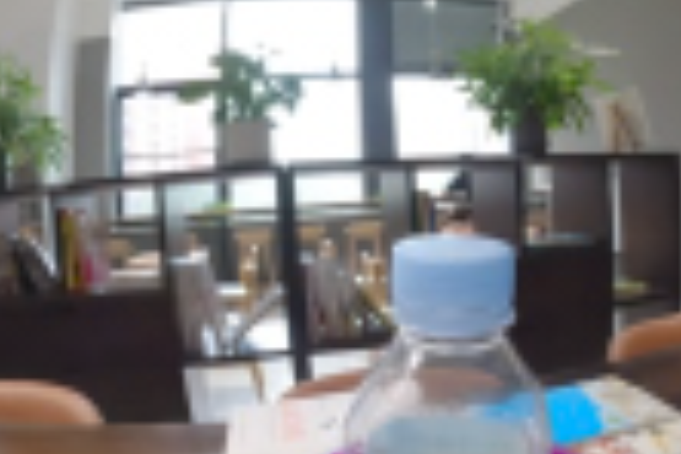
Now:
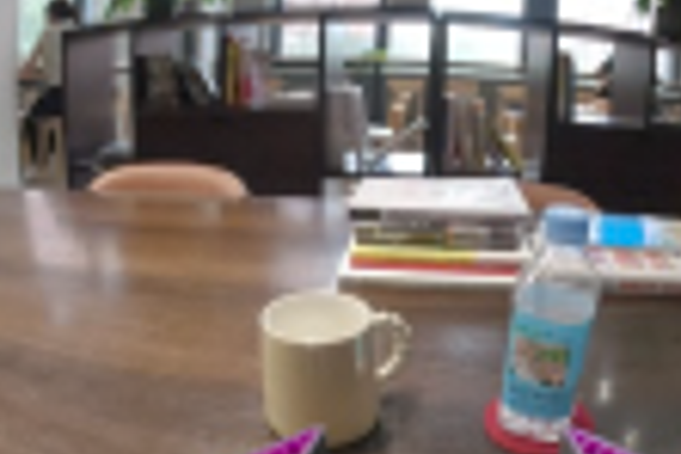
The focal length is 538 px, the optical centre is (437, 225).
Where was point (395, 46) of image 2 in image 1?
[239, 197]
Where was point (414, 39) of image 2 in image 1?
[258, 191]
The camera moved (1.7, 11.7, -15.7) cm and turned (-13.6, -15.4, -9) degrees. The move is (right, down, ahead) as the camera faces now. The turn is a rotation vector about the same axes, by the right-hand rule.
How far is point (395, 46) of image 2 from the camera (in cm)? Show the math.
Same point in image 1: (239, 197)
Lens distortion: too large to triangulate
Estimated depth ≈ 566.9 cm
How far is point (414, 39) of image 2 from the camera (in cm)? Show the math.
Same point in image 1: (258, 191)
Lens distortion: too large to triangulate
Estimated depth ≈ 563.0 cm
